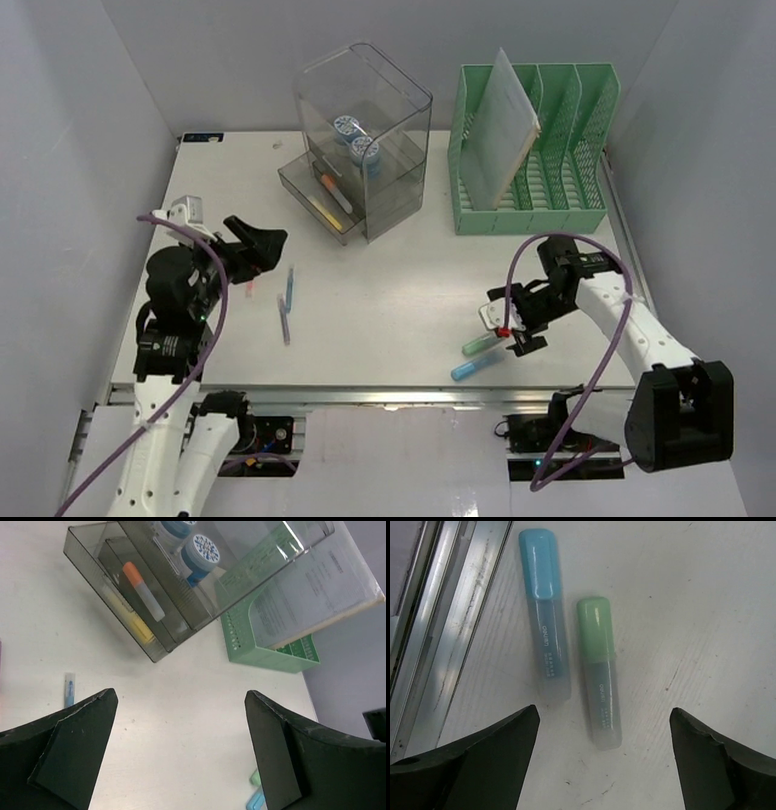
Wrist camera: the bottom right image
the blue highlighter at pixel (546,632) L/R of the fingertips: Left.
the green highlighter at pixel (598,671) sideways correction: 0.6 cm left.
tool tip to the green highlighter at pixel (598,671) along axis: 5.5 cm.
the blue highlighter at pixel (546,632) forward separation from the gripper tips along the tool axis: 6.5 cm.
